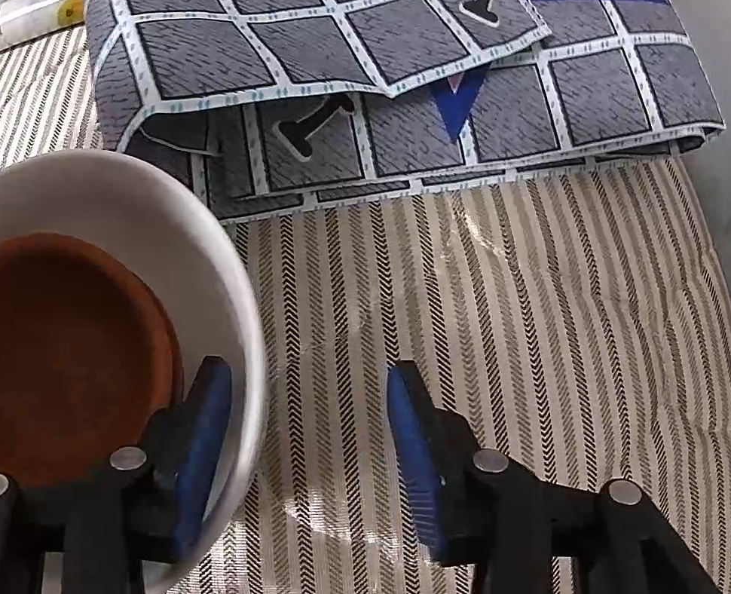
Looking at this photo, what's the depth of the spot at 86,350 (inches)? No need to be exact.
4in.
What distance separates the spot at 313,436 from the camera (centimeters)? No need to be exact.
14cm.
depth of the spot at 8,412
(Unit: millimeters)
90mm.
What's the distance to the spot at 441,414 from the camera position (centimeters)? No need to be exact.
9cm.
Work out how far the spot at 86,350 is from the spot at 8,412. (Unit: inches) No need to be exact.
1in.
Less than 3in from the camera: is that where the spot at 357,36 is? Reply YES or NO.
NO.
